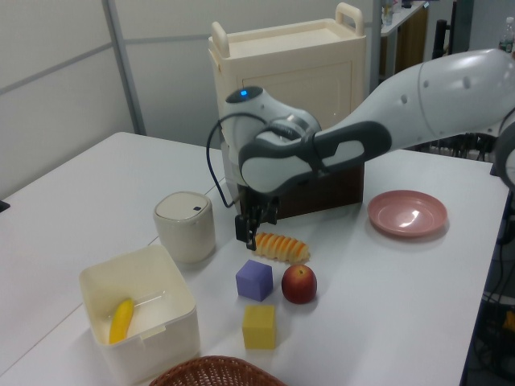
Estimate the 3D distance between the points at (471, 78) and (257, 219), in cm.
50.4
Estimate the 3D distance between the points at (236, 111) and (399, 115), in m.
0.287
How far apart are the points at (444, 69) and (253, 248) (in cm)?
53.9
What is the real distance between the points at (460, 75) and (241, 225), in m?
0.497
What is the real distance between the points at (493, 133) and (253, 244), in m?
0.518
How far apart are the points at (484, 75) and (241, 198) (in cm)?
50.7
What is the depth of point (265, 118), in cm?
84.2
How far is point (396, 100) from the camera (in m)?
0.665
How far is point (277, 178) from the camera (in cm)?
76.3
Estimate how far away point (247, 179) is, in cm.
78.6
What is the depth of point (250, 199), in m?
0.957
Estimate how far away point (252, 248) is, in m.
1.020
